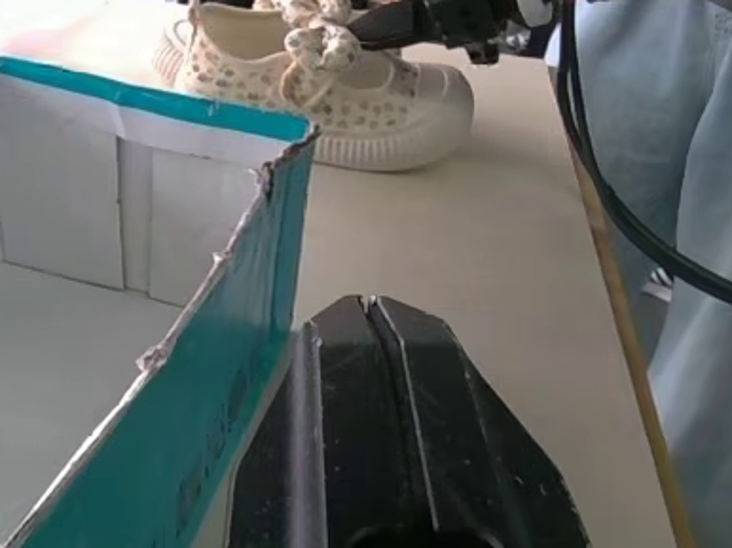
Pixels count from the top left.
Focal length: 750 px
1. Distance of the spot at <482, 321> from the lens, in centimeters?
about 31.7 centimeters
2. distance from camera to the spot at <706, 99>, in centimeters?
about 67.5 centimeters
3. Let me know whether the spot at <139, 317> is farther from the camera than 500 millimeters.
no
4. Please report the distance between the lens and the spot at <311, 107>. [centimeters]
about 40.7 centimeters
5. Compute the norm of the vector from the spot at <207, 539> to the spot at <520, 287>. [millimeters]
about 188 millimeters
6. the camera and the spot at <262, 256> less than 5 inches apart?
no
